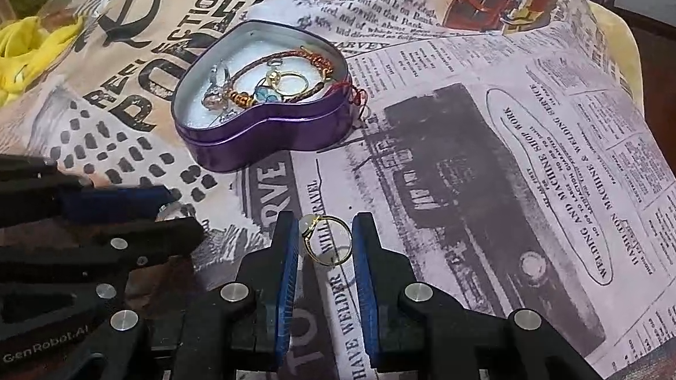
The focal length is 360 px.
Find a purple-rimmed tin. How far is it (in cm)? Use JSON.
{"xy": [316, 123], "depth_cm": 18.1}
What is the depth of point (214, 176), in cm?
18.8
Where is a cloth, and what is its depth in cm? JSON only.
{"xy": [17, 57], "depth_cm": 45.5}
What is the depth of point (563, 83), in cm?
20.2
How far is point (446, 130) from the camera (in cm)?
18.6
